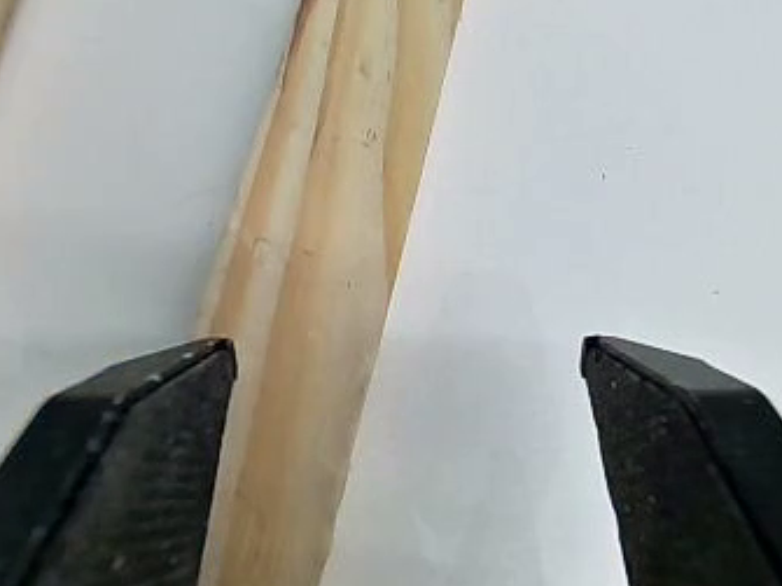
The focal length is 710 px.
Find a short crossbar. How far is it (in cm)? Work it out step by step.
Pixel: (339, 220)
Edge pixels: (217, 262), (387, 303)
Size in the image = √((387 − 217)² + (303 − 262)²) = 175 px
Physical size ≈ 2.7 cm
Distance = focal length × physical size ÷ size in the image = 710 × 2.7 ÷ 175 = 11.0 cm
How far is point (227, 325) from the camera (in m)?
0.109
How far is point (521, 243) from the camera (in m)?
0.129
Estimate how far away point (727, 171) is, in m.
0.138
